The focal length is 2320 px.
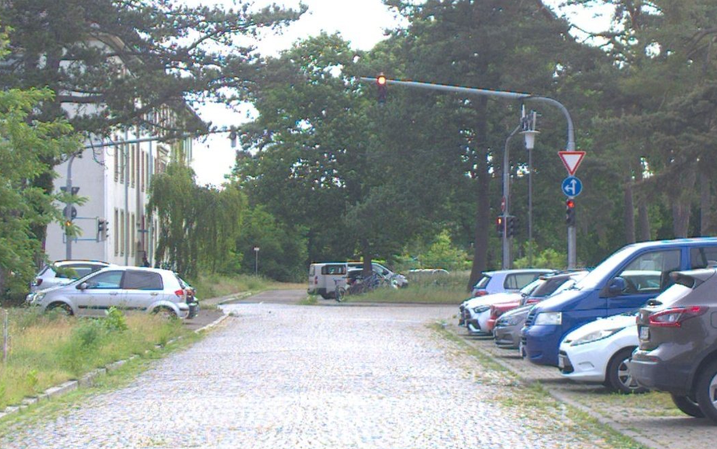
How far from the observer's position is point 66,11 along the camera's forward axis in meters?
73.0

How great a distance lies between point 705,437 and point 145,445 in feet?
17.8

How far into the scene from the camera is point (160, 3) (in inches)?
3097

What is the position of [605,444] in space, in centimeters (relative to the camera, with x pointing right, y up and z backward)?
(229, -202, -2160)

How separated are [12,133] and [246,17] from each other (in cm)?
2055

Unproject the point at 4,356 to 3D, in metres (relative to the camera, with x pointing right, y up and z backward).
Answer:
(-4.78, -1.77, -31.20)

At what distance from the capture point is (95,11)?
71851 mm

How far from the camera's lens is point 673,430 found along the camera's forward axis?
23.2m

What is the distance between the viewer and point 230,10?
79.8m

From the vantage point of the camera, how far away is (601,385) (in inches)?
1160

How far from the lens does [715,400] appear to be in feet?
76.1

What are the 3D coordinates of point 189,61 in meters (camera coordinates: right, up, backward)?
(-5.58, 5.34, -76.76)

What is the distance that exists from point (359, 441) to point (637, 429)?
12.3 feet

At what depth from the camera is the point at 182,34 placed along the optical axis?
2885 inches

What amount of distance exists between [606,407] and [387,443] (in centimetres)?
699

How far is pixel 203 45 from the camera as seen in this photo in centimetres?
7575
